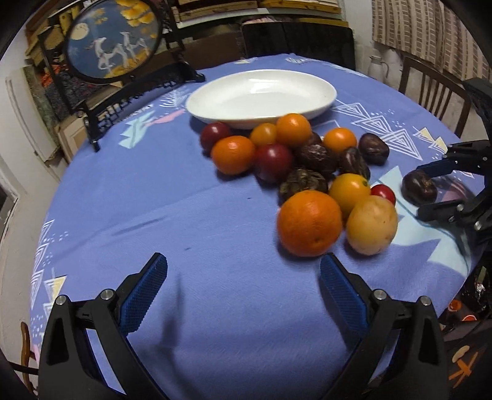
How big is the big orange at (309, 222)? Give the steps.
Actual span ≈ 4.4 cm
Edges: (309, 189), (309, 257)
Span in pixels = 257 - 189 = 68 px
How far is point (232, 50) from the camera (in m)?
0.974
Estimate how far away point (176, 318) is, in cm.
11.6
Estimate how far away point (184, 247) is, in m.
0.154
